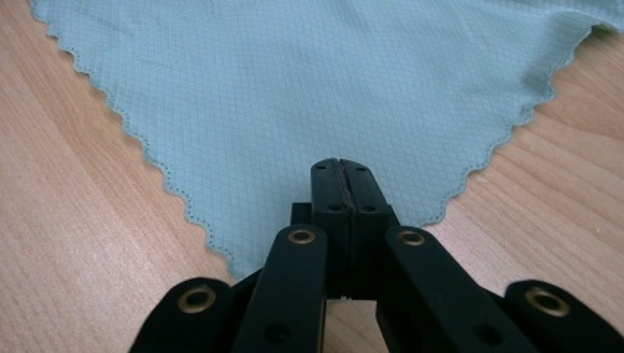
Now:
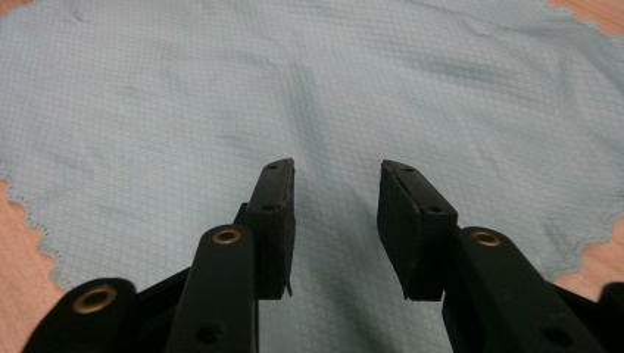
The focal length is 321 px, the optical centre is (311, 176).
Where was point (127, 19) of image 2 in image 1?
out of view
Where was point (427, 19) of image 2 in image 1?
out of view
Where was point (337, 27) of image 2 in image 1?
out of view
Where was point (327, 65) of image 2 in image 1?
[335, 17]
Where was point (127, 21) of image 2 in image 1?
out of view
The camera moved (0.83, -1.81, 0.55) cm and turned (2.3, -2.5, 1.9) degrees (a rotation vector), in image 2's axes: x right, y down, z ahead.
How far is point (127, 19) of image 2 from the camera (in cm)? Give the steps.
In image 1: out of view, so can't triangulate
Depth by eye ~ 16.0 cm
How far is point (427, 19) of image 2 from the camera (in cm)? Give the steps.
In image 1: out of view, so can't triangulate
Depth by eye ~ 15.8 cm
